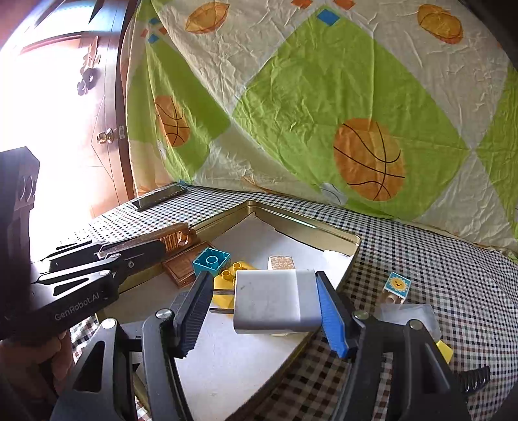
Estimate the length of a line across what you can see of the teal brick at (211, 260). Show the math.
Actual size: about 4.1 cm
Edges: (195, 276), (222, 251)
Apparent size = sqrt((222 - 195)^2 + (276 - 251)^2) = 37 px
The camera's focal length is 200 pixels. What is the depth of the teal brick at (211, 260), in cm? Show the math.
Distance = focal length * actual size / apparent size = 200 * 4.1 / 37 = 22.2 cm
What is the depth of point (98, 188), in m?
0.778
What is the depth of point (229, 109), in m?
0.409
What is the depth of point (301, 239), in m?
0.308
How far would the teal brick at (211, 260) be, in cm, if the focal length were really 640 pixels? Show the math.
Distance = focal length * actual size / apparent size = 640 * 4.1 / 37 = 70.9 cm
